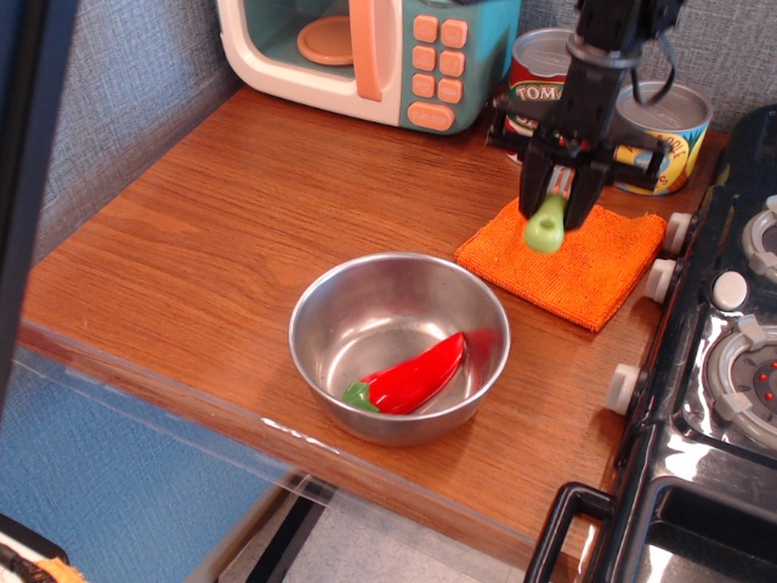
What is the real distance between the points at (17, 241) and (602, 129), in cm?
33.5
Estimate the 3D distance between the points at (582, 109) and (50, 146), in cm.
32.2
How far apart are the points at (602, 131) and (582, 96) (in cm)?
2.4
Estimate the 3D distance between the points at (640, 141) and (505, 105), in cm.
7.9
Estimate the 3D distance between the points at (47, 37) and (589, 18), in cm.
30.9
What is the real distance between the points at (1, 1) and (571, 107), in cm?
33.2
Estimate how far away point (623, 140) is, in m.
0.412
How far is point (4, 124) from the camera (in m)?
0.136
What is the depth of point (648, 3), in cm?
37.2
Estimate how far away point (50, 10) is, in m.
0.134
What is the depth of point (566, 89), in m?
0.404
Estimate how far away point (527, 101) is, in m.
0.436
